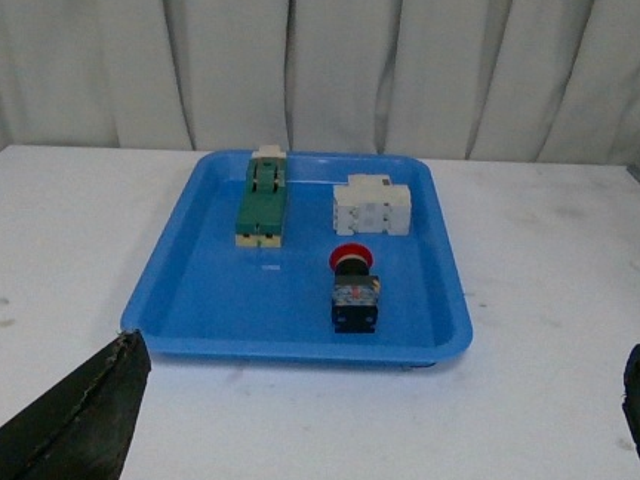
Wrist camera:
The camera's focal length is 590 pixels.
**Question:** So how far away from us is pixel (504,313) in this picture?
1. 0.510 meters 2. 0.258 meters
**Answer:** 1

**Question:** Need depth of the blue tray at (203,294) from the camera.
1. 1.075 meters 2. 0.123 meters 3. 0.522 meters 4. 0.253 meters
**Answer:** 3

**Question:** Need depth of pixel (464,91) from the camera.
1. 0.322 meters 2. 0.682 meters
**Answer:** 2

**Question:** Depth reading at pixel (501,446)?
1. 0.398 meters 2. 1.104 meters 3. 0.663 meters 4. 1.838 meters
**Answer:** 1

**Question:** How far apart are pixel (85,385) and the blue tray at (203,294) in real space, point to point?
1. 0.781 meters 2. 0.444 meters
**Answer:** 2

